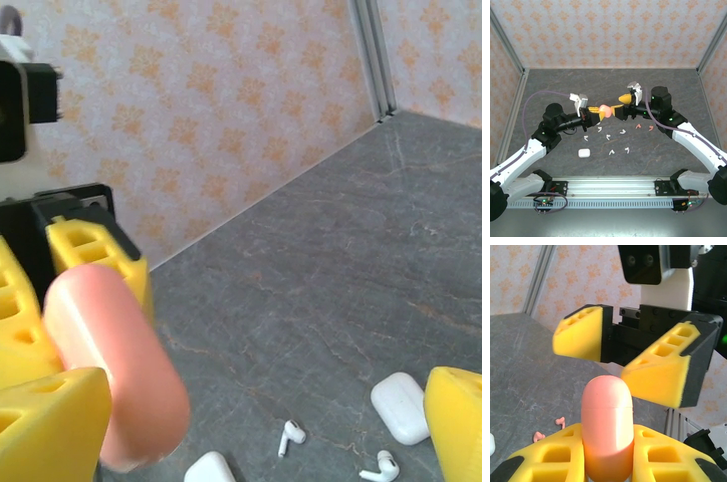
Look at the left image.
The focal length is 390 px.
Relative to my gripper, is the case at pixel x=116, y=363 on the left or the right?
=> left
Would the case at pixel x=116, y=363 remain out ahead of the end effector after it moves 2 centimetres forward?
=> no
